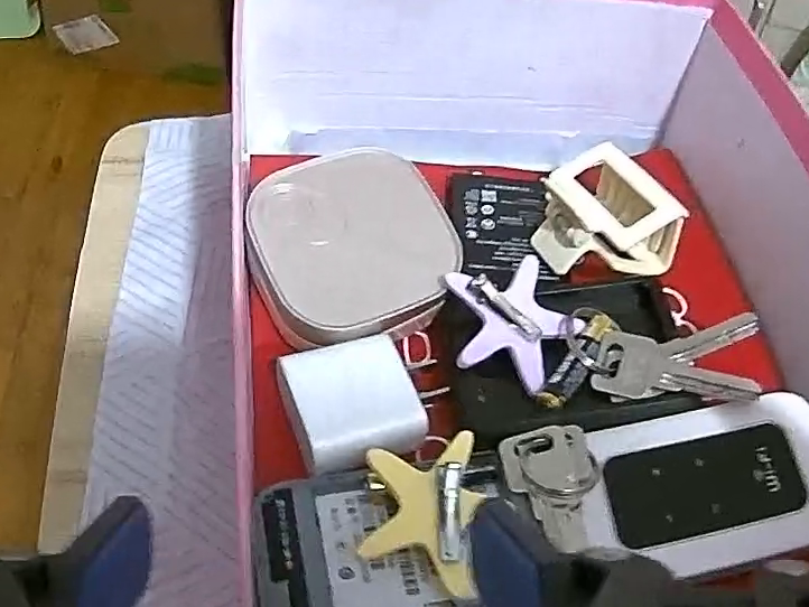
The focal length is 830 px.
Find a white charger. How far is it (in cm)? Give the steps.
Pixel: (352, 402)
Edge pixels: (289, 420), (413, 385)
Span in pixels = √((413 - 289)² + (420 - 385)²) = 129 px
True span ≈ 4.3 cm
Depth = focal length · true span / span in pixels = 830 · 4.3 / 129 = 27.7 cm
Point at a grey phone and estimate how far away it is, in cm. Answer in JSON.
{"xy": [346, 576], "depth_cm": 24.0}
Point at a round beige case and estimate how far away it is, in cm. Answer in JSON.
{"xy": [346, 240], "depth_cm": 30.0}
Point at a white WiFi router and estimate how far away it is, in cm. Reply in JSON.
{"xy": [722, 486], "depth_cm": 23.7}
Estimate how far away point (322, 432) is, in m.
0.26
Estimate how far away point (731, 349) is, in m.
0.29
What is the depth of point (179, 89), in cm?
144.2
